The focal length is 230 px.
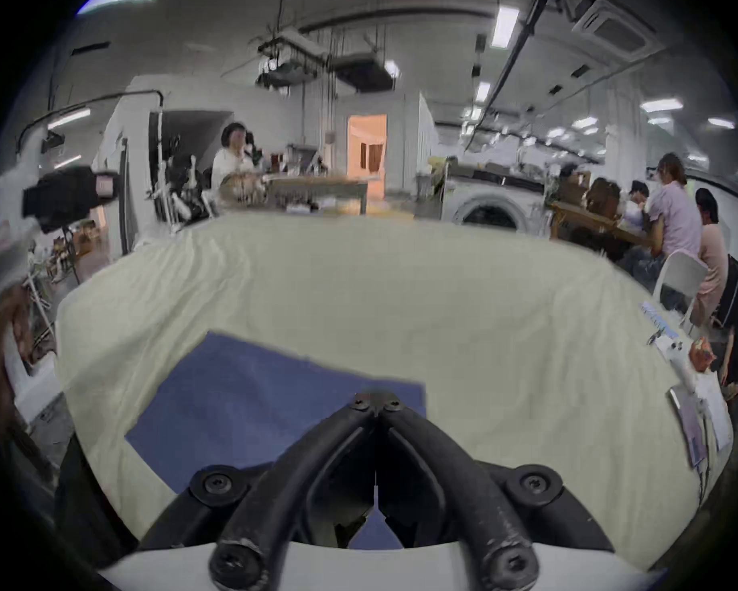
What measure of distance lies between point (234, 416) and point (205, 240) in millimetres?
712

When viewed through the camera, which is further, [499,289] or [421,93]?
[421,93]

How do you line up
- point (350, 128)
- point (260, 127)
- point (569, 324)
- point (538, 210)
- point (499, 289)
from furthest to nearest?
point (350, 128)
point (260, 127)
point (538, 210)
point (499, 289)
point (569, 324)

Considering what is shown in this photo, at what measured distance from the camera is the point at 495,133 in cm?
537.4

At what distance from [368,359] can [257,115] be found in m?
5.95

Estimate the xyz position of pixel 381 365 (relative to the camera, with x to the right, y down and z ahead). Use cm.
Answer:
(1.3, 7.4, 23.7)

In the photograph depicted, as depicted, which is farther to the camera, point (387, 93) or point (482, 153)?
point (482, 153)

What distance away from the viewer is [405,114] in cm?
461.9

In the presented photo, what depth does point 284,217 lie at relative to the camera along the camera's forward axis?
0.94 m

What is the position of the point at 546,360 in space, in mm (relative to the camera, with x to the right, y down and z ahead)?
(225, 84, 226)

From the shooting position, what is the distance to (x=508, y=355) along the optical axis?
0.788 feet

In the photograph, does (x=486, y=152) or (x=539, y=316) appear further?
(x=486, y=152)

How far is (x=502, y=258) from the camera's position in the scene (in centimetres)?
53.5

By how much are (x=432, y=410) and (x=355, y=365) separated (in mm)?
92

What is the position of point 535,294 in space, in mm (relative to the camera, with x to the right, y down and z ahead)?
(321, -1, 366)

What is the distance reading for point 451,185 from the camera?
1.10 meters

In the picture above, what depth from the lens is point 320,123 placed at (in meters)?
4.67

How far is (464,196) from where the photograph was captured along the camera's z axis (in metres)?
1.10

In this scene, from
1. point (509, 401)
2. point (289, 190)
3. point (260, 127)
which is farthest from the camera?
point (260, 127)

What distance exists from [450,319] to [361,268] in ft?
0.70

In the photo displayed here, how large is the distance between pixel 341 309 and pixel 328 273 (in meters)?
0.12

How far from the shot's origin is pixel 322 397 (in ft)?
0.65

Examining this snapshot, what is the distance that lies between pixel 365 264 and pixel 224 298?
28.2 centimetres
